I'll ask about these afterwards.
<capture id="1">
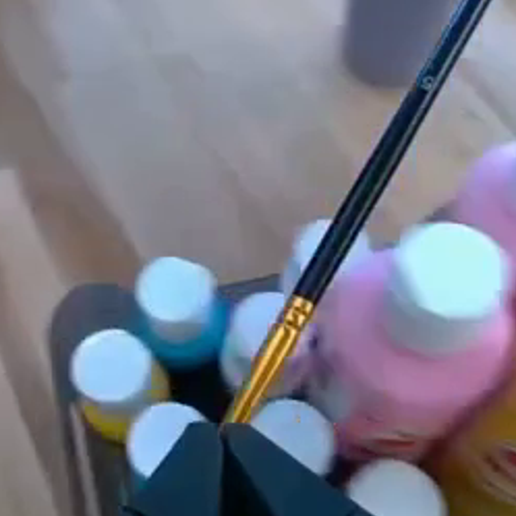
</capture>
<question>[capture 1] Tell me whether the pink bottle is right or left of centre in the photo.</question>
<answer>right</answer>
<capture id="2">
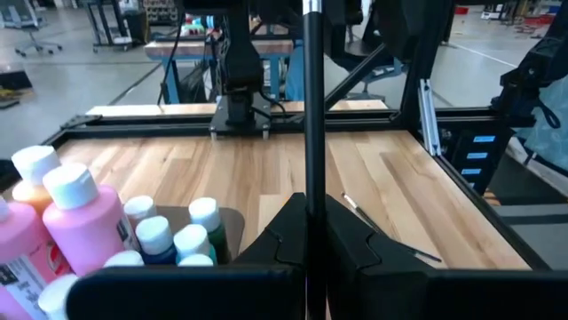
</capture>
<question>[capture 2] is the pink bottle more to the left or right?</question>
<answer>left</answer>
